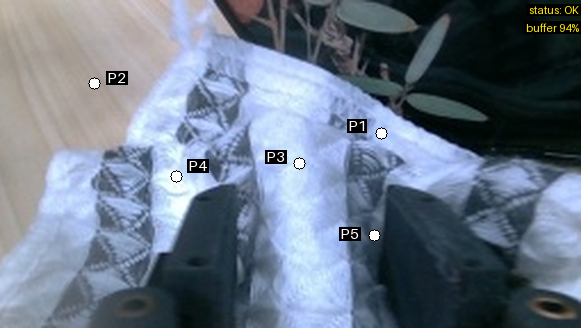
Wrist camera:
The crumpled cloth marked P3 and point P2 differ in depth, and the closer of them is the crumpled cloth marked P3.
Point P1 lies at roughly 11.0 cm from the camera.
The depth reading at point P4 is 10.7 cm.
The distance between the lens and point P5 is 9.6 cm.
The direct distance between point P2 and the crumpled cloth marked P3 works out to 11.3 cm.
